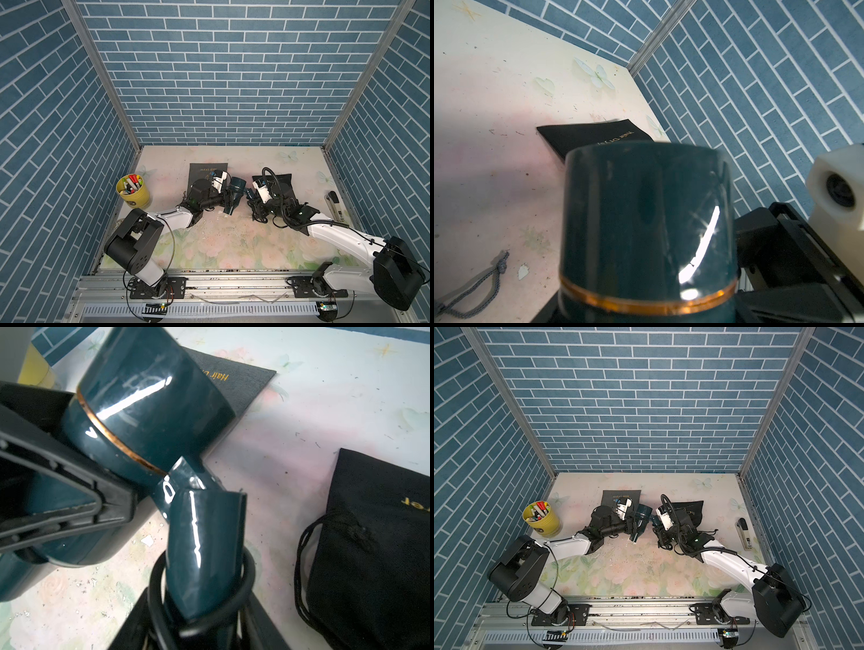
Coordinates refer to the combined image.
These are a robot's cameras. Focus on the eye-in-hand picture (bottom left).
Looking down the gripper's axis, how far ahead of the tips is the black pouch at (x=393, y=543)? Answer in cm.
5.5 centimetres

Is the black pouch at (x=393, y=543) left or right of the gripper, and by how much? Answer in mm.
right by 155 millimetres

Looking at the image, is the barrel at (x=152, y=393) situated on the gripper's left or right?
left

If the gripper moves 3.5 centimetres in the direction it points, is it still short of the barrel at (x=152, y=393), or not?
no

